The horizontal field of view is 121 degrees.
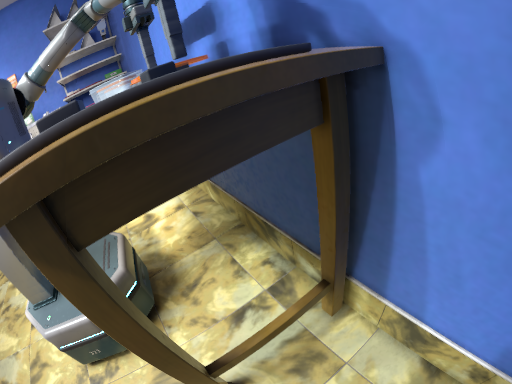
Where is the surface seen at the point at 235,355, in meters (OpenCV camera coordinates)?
(-0.048, 0.384, 0.481)

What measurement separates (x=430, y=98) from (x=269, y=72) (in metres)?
0.251

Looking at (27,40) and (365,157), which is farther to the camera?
(27,40)

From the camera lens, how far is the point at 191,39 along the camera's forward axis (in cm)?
74.9

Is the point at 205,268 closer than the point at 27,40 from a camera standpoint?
Yes

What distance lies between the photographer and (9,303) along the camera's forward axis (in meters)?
0.909

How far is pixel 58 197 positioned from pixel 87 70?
2827 mm

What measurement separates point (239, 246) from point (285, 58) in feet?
3.126

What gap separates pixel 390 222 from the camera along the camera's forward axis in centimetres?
44.6

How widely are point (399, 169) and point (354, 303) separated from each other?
1.652 ft

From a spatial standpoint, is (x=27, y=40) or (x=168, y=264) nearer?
(x=168, y=264)

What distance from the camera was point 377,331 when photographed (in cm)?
60.9

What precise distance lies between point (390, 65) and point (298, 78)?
0.198 meters

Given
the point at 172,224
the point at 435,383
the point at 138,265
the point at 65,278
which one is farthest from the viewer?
the point at 172,224

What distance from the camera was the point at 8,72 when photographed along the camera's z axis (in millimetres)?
1533

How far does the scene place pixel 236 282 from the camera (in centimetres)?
91.1

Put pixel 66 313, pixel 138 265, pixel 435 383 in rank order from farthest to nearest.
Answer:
pixel 138 265 > pixel 66 313 > pixel 435 383

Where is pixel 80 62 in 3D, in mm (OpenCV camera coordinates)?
(-2109, -1556, 2094)

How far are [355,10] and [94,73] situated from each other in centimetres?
311.9

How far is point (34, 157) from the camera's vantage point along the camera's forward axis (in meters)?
0.120

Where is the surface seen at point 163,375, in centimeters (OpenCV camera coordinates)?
(-30.8, 61.1, 60.8)

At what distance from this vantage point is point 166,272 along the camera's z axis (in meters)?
1.020

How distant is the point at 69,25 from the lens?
530 mm
